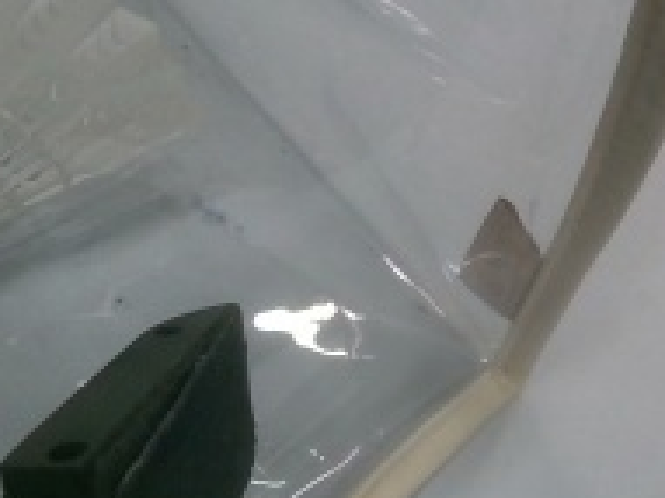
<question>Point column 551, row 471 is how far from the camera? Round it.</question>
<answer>20cm</answer>
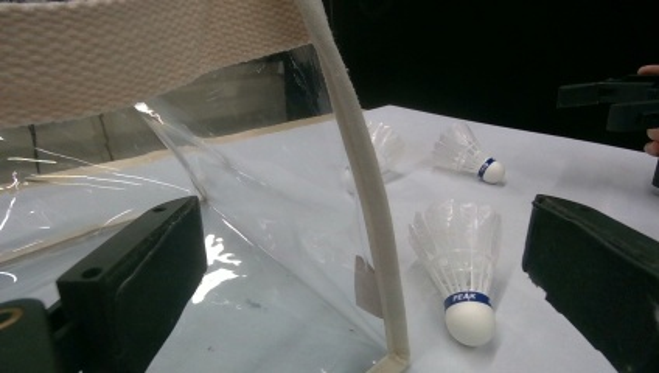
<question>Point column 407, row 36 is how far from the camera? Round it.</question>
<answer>102cm</answer>
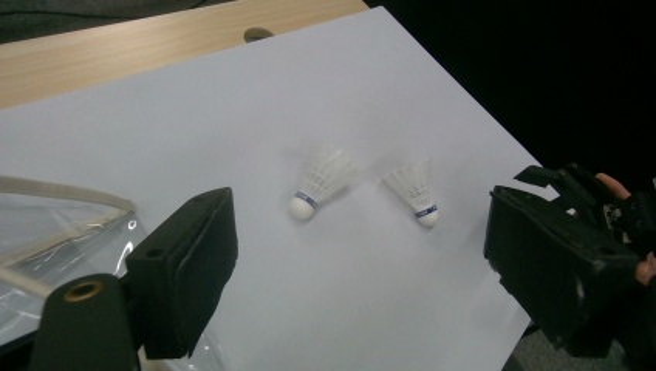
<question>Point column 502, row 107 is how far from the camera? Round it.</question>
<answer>73cm</answer>
